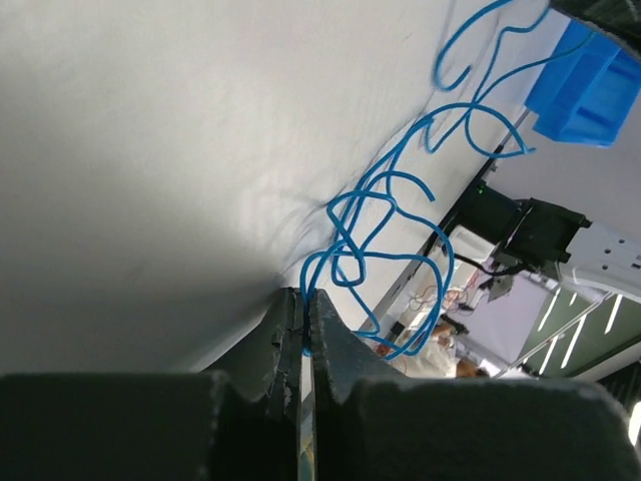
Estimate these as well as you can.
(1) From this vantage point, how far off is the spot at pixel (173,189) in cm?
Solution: It's roughly 7.5 cm from the lens.
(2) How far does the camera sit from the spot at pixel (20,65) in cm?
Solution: Estimated at 4.3 cm.
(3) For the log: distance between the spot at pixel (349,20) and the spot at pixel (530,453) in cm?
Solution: About 9.2 cm apart.
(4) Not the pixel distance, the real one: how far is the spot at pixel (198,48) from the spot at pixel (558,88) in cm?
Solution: The distance is about 54.9 cm.
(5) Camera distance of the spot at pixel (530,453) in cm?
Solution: That's 2.8 cm.
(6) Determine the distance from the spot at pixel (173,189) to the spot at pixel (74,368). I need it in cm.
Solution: The distance is about 4.0 cm.
